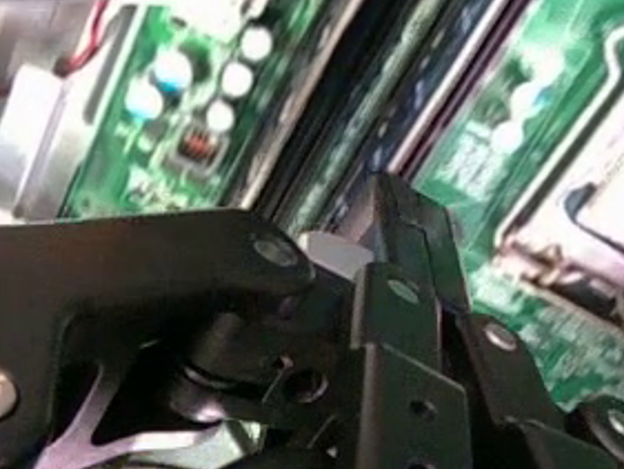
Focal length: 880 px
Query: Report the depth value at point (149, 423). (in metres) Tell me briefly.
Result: I'd estimate 0.109 meters.
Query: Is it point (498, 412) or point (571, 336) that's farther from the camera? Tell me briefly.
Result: Point (571, 336), I'd say.
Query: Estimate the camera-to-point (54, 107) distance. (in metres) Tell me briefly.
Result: Roughly 0.206 meters from the viewpoint.
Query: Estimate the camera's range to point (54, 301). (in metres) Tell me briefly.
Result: About 0.090 meters.
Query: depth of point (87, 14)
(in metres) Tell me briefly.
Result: That's 0.202 meters.
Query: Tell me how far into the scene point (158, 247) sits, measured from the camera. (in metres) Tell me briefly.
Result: Roughly 0.109 meters from the viewpoint.
